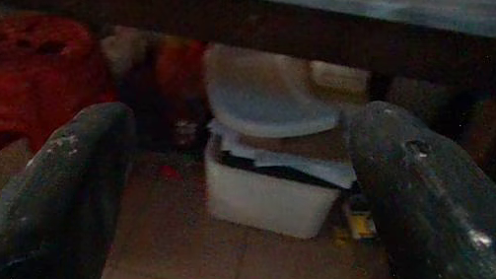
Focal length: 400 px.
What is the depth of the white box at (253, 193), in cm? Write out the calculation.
True size ≈ 29.8 cm
Edges: (206, 172), (321, 223)
Apparent size = sqrt((321 - 206)^2 + (223 - 172)^2) = 126 px
Distance from the camera = focal length * true size / apparent size = 400 * 29.8 / 126 = 94.6 cm
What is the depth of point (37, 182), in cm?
6.5
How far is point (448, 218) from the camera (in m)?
0.062
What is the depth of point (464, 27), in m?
0.418
